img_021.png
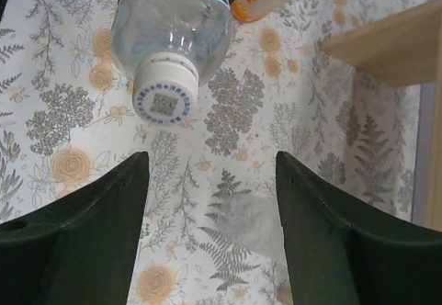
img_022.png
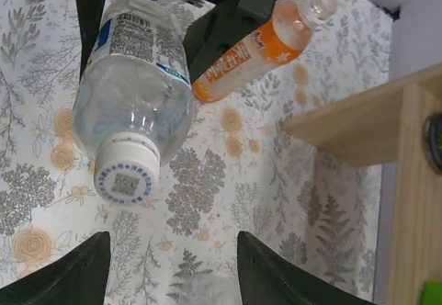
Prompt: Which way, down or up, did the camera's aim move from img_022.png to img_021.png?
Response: Down

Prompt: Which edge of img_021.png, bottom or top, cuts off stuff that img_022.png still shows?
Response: Top

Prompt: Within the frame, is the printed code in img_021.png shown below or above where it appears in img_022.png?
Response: Above

